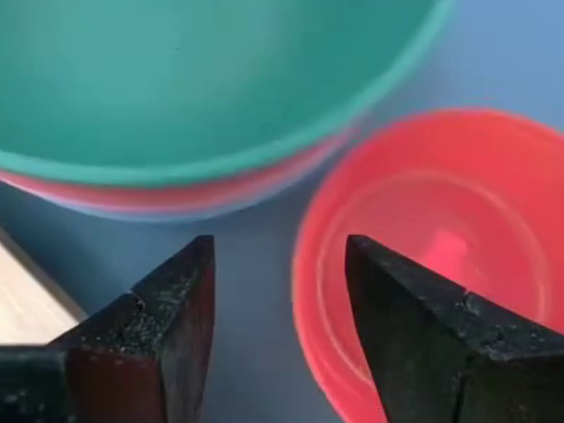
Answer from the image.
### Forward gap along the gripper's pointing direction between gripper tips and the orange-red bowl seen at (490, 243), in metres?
Along the gripper's pointing direction, the orange-red bowl seen at (490, 243) lies ahead of the fingertips by 0.061 metres.

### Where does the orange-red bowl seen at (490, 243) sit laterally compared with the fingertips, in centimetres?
Measured sideways from the fingers, the position of the orange-red bowl seen at (490, 243) is 8.7 centimetres to the right.

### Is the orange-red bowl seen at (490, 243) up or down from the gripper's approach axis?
In the gripper frame, the vertical direction toward the orange-red bowl seen at (490, 243) is down.

